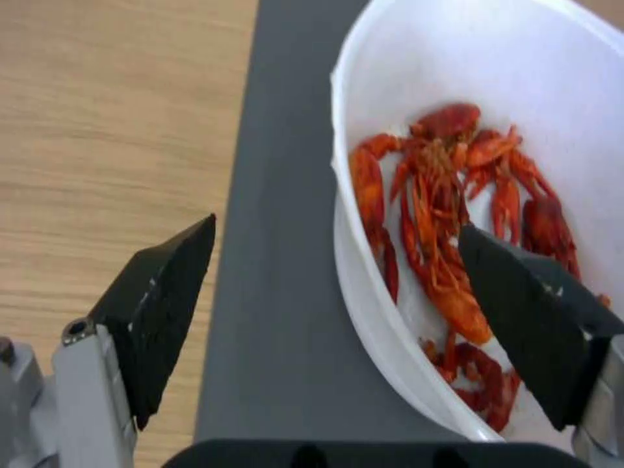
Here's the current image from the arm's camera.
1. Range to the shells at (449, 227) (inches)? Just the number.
9
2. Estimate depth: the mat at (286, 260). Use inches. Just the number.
9
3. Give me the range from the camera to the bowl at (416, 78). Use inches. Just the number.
9
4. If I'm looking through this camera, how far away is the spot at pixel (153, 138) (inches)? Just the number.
10
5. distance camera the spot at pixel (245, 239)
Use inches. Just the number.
9
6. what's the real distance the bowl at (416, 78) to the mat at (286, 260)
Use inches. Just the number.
6
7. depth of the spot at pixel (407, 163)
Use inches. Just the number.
9
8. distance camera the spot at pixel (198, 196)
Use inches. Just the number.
10
